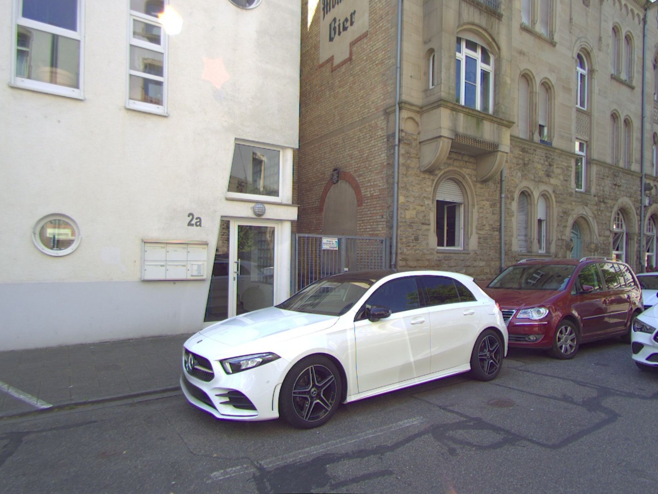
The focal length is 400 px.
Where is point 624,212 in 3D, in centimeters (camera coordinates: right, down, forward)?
(1346, -150, 1872)

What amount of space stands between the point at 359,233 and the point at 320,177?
2.82 m

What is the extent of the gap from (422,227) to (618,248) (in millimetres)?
13168

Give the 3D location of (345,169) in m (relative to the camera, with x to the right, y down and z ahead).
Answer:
(0.52, -2.30, 12.64)

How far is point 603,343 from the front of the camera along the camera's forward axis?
295 inches

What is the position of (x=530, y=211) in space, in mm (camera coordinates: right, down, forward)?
(7078, -1198, 14377)

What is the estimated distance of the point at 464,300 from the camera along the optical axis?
207 inches

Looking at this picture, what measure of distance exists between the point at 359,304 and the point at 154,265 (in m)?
4.58

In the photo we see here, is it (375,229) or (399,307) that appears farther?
(375,229)

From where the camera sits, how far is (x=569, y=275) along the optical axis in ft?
22.5

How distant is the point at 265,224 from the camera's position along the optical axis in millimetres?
9790

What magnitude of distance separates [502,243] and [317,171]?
6.56m

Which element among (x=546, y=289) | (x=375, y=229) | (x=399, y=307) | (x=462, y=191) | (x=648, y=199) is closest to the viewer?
(x=399, y=307)

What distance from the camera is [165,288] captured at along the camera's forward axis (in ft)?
24.4

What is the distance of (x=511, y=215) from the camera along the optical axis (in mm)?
13696

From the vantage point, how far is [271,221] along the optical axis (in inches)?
348

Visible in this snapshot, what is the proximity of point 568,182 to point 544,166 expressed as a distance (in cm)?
187

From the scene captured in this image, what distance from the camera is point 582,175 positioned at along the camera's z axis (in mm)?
16743

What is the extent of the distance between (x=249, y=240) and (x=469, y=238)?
6.67m

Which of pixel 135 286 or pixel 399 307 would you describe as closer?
pixel 399 307

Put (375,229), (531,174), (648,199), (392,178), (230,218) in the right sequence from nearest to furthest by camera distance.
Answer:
(230,218) → (392,178) → (375,229) → (531,174) → (648,199)

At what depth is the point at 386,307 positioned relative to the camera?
5.17 m

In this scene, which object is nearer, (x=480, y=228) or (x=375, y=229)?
(x=375, y=229)
